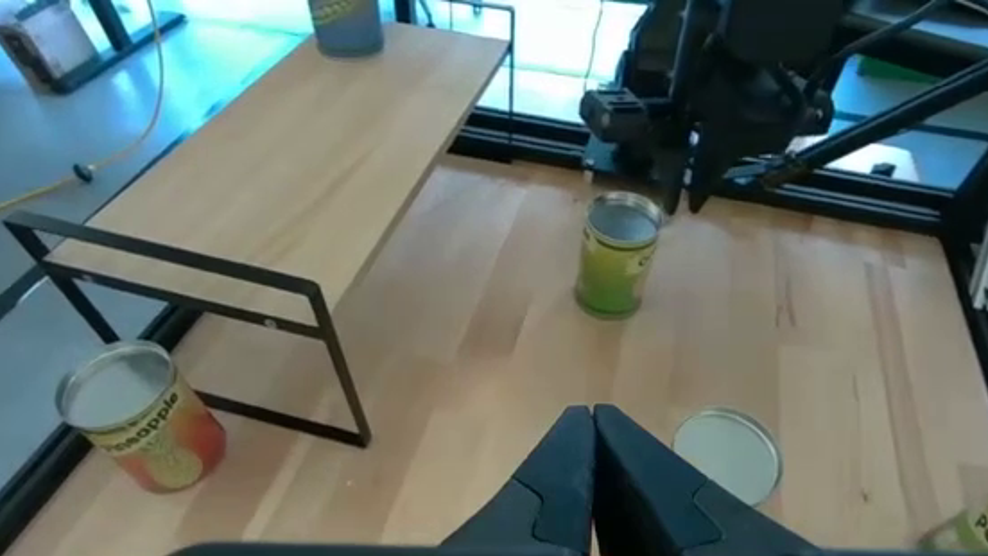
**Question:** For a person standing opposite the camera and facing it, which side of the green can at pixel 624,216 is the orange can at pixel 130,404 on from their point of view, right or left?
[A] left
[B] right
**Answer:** [B] right

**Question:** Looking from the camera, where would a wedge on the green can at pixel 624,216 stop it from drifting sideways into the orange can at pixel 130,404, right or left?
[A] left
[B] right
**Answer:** [A] left

